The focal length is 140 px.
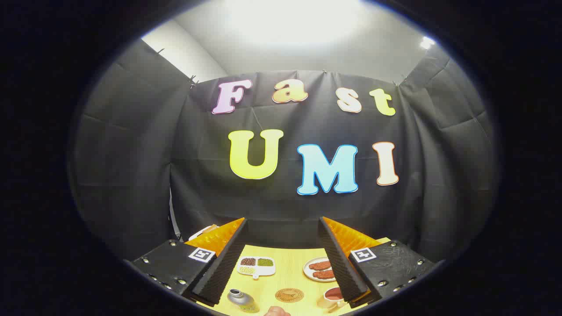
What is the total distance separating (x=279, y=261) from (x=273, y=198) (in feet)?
1.149

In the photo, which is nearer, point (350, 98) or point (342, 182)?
point (342, 182)

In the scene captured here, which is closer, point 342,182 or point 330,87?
point 342,182

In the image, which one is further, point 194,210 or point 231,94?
point 231,94

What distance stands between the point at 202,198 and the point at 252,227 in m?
0.339

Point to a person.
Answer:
(276, 311)

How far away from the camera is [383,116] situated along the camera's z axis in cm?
73.5

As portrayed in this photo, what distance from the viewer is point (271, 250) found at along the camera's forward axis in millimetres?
525

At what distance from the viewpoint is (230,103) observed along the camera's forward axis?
78.6 cm

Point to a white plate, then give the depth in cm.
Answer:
(319,269), 37.8 cm

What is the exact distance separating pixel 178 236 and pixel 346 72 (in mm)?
1913

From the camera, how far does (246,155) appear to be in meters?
0.717

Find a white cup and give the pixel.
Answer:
(333, 297)

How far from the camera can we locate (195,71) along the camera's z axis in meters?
1.063

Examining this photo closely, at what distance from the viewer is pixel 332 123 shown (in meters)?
0.734

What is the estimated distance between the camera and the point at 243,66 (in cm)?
162.0

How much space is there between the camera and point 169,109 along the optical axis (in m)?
0.681

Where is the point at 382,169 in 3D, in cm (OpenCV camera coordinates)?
(55.7, 3.9, 68.7)

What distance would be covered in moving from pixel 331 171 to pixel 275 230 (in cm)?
44.7

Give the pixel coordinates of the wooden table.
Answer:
(288, 272)

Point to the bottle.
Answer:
(241, 300)

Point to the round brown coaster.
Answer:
(289,295)

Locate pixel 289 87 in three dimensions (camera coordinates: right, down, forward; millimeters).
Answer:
(25, -546, 790)
